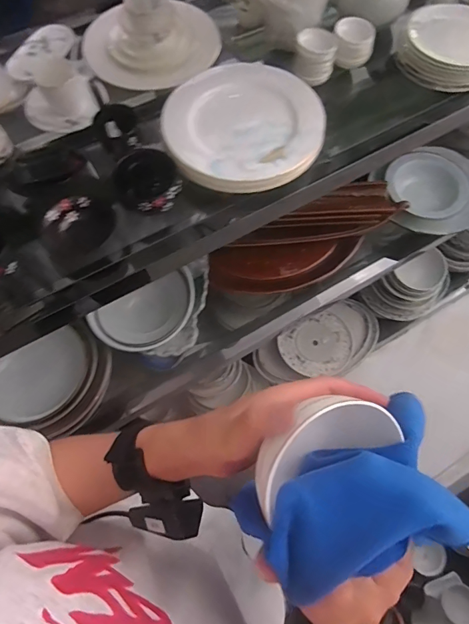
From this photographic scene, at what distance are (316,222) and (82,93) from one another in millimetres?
536

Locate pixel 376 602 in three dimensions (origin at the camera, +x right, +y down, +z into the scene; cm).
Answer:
(8.1, 16.5, 22.6)

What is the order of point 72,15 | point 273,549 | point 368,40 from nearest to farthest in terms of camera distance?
1. point 273,549
2. point 368,40
3. point 72,15

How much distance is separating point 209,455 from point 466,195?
995 millimetres

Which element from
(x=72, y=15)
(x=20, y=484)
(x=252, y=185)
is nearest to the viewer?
(x=20, y=484)

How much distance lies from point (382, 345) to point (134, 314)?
3.372 ft

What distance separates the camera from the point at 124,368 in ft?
2.786

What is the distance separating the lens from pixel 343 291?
104.1 centimetres

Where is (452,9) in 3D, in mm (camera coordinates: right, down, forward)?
(400, -557, 732)

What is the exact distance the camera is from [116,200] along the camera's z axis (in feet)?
2.060

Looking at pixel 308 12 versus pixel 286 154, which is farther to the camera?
pixel 308 12

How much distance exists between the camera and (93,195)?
24.28 inches

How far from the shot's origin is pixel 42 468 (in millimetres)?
358

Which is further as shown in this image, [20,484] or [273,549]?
[20,484]

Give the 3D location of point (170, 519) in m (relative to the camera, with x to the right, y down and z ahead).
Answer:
(-0.053, 0.174, 0.334)

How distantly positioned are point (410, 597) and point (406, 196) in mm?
1035

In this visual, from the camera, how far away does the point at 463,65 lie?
71.9 centimetres

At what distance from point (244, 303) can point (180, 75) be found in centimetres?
49.5

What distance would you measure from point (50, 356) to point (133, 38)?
63.0 centimetres

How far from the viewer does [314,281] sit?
3.168 ft

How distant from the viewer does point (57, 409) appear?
2.441ft

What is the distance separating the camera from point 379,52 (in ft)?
2.942

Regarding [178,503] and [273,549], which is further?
[178,503]
